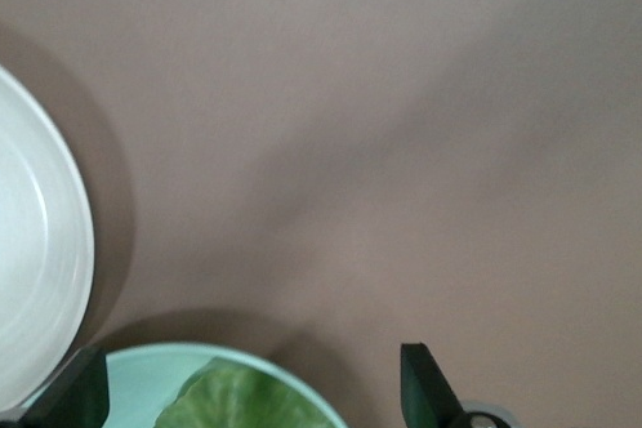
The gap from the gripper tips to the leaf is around 0.09 m.
